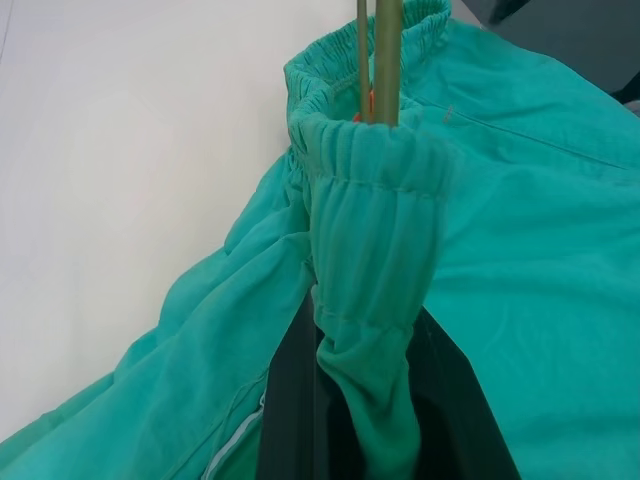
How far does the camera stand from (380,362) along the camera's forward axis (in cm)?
5.9

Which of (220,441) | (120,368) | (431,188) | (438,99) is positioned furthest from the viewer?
(438,99)

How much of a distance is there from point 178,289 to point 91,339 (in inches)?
2.87

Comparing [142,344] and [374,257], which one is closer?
[374,257]

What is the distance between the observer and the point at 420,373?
5.9 centimetres

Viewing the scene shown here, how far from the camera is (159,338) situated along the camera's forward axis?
144 millimetres

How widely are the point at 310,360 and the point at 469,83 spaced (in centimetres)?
18.4

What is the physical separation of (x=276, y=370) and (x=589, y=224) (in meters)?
0.15

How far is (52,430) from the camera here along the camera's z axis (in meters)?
0.14

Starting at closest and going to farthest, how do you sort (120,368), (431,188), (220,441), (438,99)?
(431,188) → (220,441) → (120,368) → (438,99)

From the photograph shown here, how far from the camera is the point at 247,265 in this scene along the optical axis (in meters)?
0.13

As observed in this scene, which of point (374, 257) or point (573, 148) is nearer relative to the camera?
point (374, 257)

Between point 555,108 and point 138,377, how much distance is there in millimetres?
206

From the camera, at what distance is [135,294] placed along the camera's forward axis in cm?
20.3

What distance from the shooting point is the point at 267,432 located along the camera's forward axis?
0.05 meters

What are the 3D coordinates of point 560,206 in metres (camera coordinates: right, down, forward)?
(0.094, -0.014, 0.154)

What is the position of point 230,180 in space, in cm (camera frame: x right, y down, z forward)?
(-5.2, -3.5, 22.5)

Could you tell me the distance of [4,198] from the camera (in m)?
0.26

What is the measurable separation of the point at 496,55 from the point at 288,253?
0.15 m

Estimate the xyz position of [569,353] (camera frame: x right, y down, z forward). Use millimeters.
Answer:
(83, 37, 131)

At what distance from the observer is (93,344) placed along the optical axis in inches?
7.66

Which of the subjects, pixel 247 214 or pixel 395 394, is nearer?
pixel 395 394

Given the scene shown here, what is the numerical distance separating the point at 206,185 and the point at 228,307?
0.402 feet
